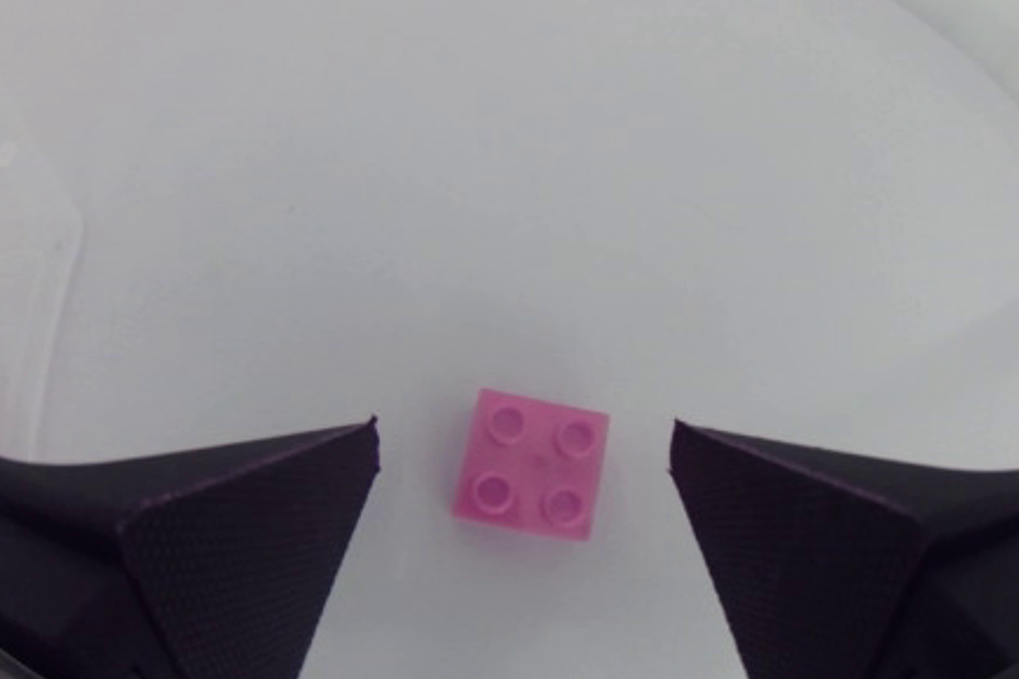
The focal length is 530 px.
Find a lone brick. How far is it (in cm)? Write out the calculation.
Location: (532, 462)
Endpoints: (465, 452), (598, 480)
Size in pixels = sqrt((598 - 465)^2 + (480 - 452)^2) = 136 px
Real size: about 3.2 cm
Depth = focal length * real size / size in pixels = 530 * 3.2 / 136 = 12.5 cm
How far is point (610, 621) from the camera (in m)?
0.117
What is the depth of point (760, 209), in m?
0.175
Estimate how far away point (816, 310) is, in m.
0.161
